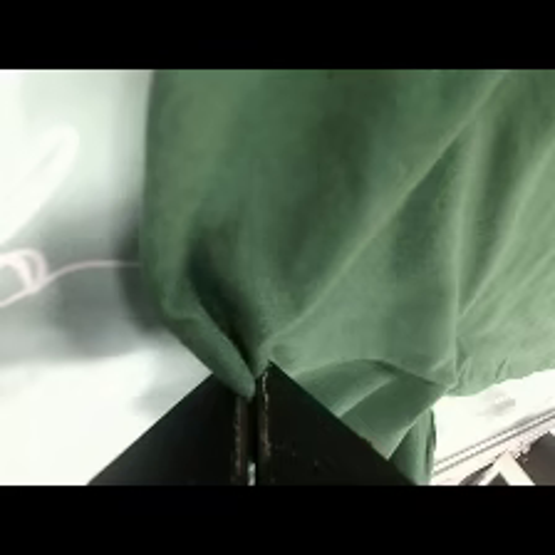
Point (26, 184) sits 11 centimeters from the camera.
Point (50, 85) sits 10 centimeters from the camera.
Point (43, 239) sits 12 centimeters from the camera.
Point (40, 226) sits 12 centimeters from the camera.
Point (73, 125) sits 11 centimeters from the camera.
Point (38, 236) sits 12 centimeters from the camera.
